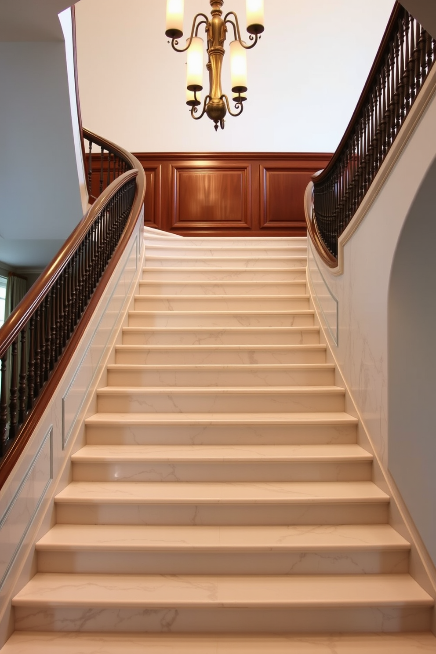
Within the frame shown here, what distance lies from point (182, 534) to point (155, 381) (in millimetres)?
1309

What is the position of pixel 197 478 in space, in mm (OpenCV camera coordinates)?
(-112, 829, 2779)

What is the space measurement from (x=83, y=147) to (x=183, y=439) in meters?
2.82

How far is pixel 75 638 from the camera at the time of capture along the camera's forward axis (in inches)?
81.3

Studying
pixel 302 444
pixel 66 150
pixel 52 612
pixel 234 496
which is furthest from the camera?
pixel 66 150

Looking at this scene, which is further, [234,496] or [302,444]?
[302,444]

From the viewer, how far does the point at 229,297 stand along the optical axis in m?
4.48

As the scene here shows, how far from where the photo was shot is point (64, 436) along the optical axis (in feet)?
8.96

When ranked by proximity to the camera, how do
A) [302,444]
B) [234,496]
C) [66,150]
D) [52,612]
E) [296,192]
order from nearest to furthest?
[52,612]
[234,496]
[302,444]
[66,150]
[296,192]

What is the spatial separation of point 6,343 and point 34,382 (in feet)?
1.40

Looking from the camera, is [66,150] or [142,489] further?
[66,150]

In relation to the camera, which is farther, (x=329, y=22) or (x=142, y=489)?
(x=329, y=22)

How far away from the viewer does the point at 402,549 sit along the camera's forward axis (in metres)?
2.31

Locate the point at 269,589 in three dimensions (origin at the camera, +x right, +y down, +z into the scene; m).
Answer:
(0.22, 1.13, 2.19)

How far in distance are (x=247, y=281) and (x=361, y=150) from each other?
1.78 m

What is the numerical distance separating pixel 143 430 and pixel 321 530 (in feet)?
3.84

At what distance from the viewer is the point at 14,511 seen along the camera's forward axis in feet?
6.91

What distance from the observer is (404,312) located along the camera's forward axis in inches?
100.0

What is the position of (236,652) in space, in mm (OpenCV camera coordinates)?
(71, 1264, 1974)

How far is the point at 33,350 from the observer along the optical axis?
2.45 meters

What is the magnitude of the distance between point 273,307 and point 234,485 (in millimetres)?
2066

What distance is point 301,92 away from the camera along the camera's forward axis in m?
7.09

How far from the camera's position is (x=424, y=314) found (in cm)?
250
